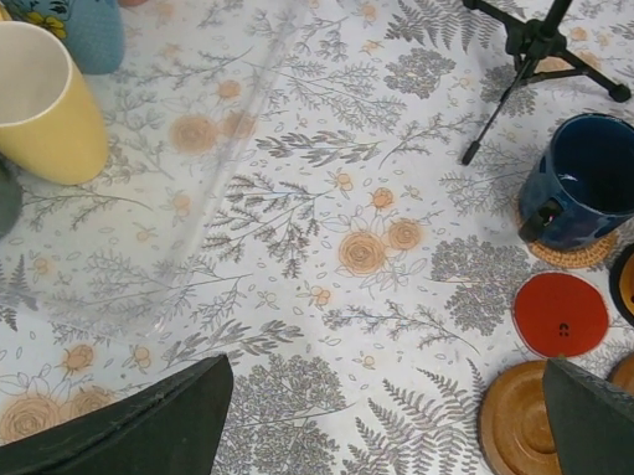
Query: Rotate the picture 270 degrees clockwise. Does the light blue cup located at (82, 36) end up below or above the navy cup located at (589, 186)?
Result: below
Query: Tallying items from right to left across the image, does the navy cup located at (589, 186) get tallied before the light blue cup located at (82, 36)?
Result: yes
